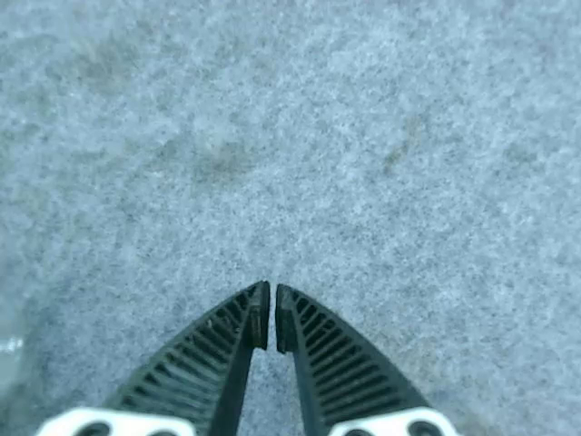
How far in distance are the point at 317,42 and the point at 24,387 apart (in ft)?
0.512

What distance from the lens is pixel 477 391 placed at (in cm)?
13.0

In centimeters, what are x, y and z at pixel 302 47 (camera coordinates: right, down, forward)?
(0.1, -6.2, 14.9)

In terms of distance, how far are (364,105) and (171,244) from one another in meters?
0.083

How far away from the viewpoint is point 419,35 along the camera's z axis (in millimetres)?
147

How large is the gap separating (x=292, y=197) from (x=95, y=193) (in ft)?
0.228

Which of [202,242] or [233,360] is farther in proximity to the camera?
[202,242]

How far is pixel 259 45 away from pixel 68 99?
72 mm

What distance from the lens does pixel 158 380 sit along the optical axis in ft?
0.279

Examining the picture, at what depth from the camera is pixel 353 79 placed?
0.146m

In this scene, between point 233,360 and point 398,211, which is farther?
point 398,211

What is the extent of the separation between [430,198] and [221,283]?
77mm

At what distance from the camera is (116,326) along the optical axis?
0.138 metres

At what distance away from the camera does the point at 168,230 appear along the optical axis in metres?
0.141

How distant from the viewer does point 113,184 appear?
145 mm

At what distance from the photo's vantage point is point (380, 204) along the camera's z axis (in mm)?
140

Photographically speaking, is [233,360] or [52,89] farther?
[52,89]

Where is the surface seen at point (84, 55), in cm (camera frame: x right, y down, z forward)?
(-8.0, -6.0, 15.1)

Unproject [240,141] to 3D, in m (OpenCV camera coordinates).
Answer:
(-0.022, -0.027, 0.145)

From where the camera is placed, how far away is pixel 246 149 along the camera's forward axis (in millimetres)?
144

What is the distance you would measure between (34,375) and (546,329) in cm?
16.9
